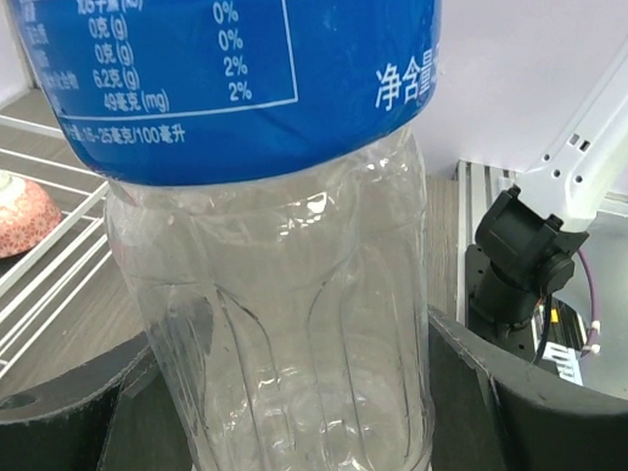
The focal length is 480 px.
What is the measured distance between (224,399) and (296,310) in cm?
2.6

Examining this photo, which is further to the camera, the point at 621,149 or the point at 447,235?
the point at 447,235

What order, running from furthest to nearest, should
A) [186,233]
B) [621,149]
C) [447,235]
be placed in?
[447,235]
[621,149]
[186,233]

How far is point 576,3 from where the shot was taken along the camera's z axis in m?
0.587

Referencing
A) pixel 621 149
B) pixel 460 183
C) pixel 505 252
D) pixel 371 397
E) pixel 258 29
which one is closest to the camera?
pixel 258 29

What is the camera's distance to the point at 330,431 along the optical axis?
9.6cm

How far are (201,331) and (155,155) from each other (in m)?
0.036

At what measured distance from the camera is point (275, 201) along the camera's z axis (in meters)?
0.075

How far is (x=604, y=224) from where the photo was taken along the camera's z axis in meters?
0.672

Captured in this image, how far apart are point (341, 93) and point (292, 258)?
29 mm

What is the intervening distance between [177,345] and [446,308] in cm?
46.9

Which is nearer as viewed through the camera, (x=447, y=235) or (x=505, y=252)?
(x=505, y=252)

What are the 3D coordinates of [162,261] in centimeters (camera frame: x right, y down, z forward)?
(-2.5, 0.4, 8.0)

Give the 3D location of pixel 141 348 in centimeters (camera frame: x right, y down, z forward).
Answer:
(-3.8, 2.5, 10.4)

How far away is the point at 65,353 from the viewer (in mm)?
432

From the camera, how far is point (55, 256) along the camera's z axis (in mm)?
515

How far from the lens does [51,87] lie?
65mm

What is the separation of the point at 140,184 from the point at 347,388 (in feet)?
0.184

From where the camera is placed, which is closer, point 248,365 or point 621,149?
point 248,365

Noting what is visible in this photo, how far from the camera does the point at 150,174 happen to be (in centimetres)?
6.6

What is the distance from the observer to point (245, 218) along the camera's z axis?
0.075m

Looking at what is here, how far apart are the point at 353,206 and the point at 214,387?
0.045m

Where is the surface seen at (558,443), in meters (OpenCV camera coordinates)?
(0.031, 0.027, 0.059)
